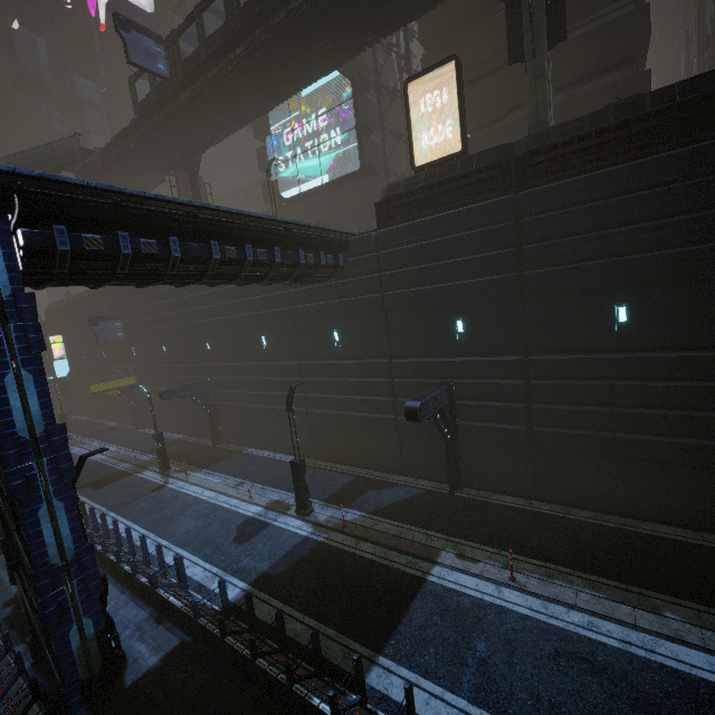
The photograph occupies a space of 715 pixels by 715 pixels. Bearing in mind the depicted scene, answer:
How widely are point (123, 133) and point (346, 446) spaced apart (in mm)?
29059

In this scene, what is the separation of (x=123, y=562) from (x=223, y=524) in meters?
3.83

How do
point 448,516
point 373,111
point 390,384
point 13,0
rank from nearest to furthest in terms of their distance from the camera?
point 448,516 < point 390,384 < point 373,111 < point 13,0

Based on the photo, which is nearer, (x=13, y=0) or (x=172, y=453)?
(x=172, y=453)

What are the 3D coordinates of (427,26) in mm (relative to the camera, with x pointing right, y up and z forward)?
(4593, 21789, 23516)

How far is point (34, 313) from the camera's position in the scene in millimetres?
7852

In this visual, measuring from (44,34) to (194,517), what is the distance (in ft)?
289

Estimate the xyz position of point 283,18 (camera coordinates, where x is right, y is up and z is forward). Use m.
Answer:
(-3.78, 17.26, 18.20)

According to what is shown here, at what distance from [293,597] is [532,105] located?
20225mm

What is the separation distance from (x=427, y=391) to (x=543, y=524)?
6277 millimetres

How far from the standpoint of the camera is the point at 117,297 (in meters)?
33.4

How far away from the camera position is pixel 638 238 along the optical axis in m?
11.2

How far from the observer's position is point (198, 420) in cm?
2833

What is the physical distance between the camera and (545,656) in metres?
8.32

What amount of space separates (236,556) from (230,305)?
1511 cm

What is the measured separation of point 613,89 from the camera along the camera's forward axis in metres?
18.9

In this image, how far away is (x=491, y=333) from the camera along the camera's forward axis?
569 inches

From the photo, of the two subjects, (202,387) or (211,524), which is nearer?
(211,524)

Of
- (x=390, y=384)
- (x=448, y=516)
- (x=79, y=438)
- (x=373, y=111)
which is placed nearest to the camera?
(x=448, y=516)

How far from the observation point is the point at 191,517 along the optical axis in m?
16.4

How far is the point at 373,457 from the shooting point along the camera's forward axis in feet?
62.2

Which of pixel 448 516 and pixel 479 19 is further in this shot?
pixel 479 19

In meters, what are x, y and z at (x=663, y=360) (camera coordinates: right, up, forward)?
(9.72, -0.09, 11.38)
